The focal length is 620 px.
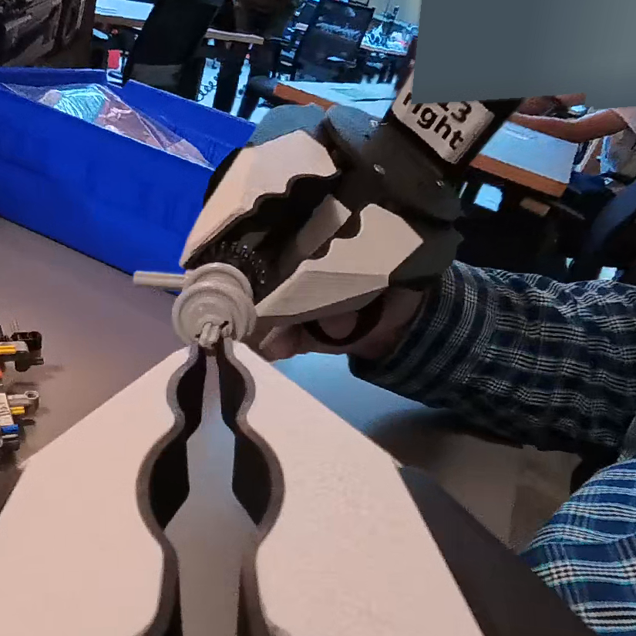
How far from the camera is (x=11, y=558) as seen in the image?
0.070 metres

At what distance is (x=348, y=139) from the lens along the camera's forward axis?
0.897 ft

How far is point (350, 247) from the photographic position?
0.225m

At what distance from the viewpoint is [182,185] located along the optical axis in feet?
1.445

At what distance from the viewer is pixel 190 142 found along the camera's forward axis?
0.646m
